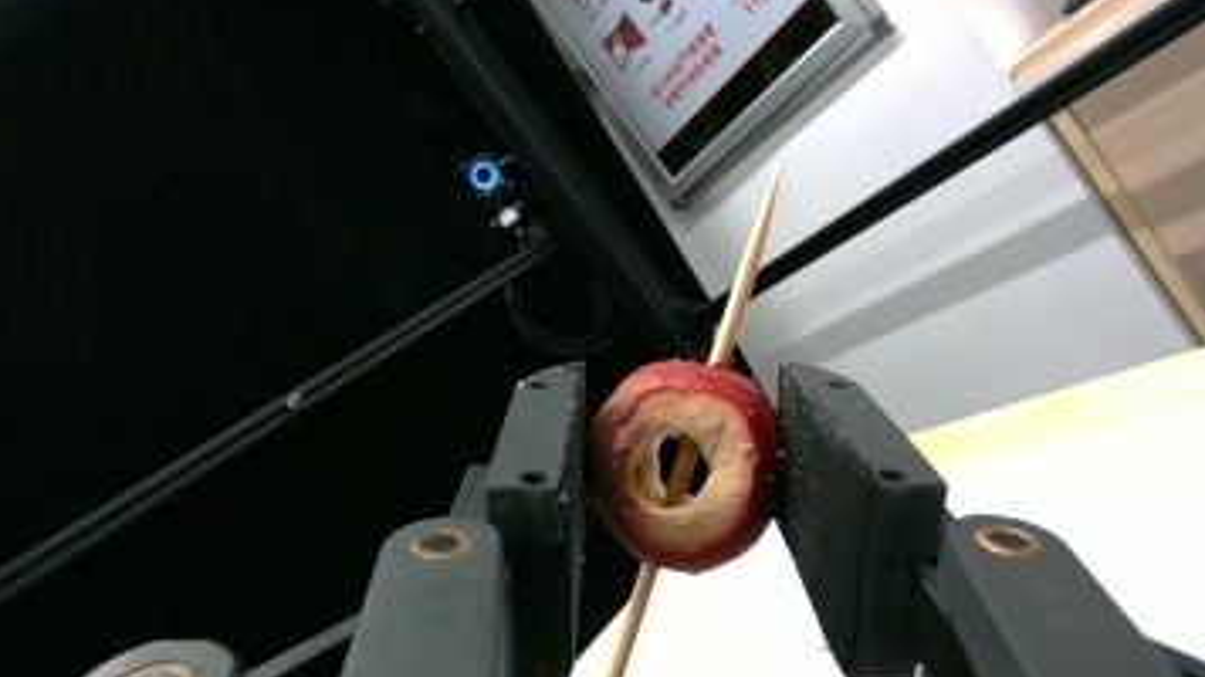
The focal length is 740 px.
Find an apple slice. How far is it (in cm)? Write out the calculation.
Location: (682, 397)
Edges: (685, 363), (685, 570)
Size in the image = 570 - 363 = 207 px
Physical size ≈ 3.1 cm
Distance = focal length × physical size / size in the image = 740 × 3.1 / 207 = 11.1 cm
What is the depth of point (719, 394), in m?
0.108
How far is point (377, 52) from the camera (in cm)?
156.6
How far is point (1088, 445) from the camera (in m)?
0.358
